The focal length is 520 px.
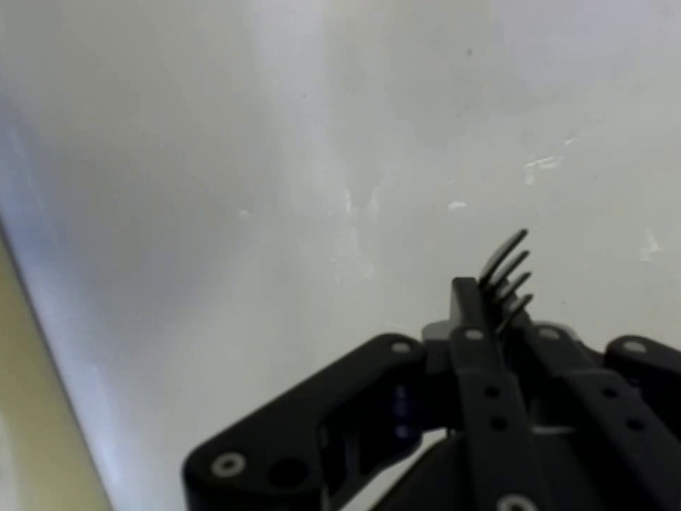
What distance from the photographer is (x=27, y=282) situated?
11.21 inches

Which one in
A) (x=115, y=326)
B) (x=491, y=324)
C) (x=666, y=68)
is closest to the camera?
(x=491, y=324)

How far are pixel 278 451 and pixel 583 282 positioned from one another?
241mm

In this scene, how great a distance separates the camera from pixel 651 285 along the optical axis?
28.0 centimetres

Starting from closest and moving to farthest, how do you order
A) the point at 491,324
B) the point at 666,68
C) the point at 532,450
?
the point at 532,450 → the point at 491,324 → the point at 666,68

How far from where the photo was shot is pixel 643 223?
0.881 feet

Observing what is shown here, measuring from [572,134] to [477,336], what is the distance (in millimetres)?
176

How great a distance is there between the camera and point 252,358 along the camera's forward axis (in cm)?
29.3

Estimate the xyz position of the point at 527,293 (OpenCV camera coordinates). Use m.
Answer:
(0.104, 0.021, 0.281)

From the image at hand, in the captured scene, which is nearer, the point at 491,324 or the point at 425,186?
the point at 491,324

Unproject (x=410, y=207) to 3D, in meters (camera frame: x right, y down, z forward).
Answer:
(0.036, -0.025, 0.268)

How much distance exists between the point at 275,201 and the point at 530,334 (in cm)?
16.9

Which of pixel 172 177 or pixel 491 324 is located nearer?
pixel 491 324

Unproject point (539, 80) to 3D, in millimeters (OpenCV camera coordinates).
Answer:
(97, -85, 246)

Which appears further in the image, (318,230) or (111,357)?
(111,357)

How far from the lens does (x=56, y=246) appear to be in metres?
0.28

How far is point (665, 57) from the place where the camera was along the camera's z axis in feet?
0.79

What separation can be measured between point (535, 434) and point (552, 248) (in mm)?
202

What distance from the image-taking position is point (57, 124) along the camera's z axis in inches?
10.12

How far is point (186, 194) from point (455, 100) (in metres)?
0.14

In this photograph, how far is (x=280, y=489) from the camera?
88mm

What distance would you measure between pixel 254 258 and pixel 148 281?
0.184 ft

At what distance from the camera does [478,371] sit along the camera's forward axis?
10.2cm
